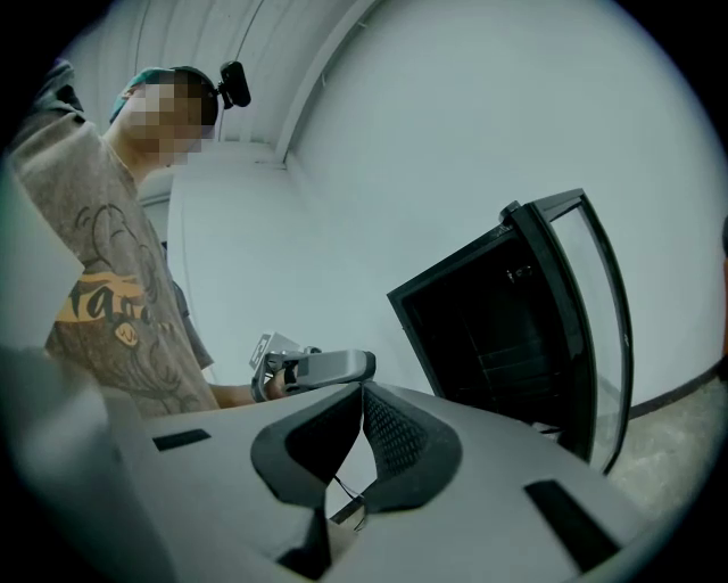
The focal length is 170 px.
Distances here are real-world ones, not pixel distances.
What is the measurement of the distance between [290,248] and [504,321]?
1220mm

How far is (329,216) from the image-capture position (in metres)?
1.15

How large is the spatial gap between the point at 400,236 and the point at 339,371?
797mm

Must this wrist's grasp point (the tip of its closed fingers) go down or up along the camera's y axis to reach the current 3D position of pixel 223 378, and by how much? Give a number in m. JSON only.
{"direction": "down", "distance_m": 0.347}

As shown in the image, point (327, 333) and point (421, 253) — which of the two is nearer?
point (421, 253)

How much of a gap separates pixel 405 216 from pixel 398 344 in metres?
0.73

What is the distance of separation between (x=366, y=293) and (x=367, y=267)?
0.557 feet

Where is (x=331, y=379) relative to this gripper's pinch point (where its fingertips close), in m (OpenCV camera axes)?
(-0.024, 0.030, 0.050)

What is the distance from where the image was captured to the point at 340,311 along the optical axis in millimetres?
1126

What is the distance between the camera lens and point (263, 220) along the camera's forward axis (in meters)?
1.04

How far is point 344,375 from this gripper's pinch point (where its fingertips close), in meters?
0.05

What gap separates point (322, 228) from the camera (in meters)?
1.24

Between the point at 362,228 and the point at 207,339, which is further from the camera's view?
the point at 362,228

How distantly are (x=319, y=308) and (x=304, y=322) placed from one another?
135 mm

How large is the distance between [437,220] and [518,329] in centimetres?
53.9

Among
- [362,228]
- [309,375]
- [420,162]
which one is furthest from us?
[362,228]

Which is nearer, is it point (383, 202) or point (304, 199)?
point (383, 202)

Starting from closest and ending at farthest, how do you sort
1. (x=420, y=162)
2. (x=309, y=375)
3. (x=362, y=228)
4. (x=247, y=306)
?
1. (x=309, y=375)
2. (x=420, y=162)
3. (x=247, y=306)
4. (x=362, y=228)

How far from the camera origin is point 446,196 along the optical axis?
0.62 m

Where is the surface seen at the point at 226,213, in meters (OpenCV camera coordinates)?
(-0.908, -0.537, 0.903)

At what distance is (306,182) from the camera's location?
4.044 feet

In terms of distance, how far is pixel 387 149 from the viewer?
2.367ft

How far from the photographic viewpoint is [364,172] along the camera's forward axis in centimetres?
86.9

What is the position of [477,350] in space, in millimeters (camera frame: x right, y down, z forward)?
(448, 220, 591)

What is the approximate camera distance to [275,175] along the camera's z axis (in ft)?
4.07

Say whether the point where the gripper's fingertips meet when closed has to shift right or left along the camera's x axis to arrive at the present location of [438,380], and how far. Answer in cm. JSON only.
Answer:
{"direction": "right", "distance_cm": 21.4}

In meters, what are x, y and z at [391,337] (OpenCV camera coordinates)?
(0.176, 0.271, 1.048)
